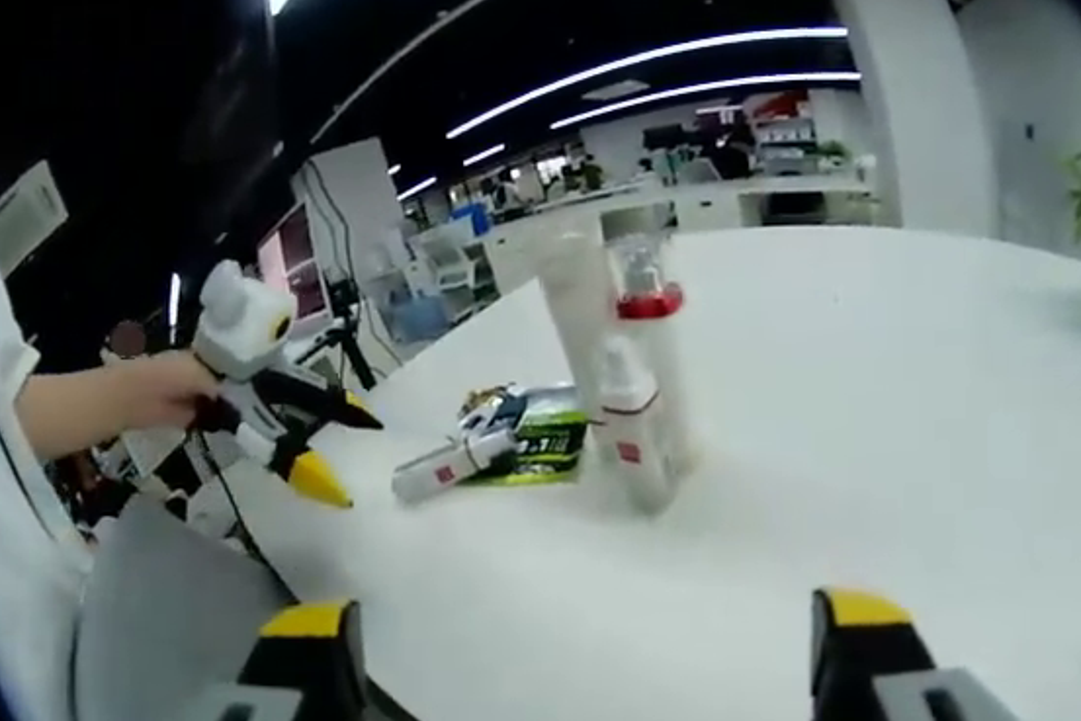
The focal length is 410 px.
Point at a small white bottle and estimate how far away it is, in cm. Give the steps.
Pixel: (630, 391)
Endpoints: (605, 429), (661, 419)
Size in pixels = sqrt((661 - 605)**2 + (429 - 419)**2) = 57 px
True size ~ 3.3 cm
Distance = focal length * true size / size in pixels = 410 * 3.3 / 57 = 23.7 cm
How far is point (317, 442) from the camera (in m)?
0.541
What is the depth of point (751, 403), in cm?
33.4
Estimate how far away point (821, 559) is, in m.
0.194
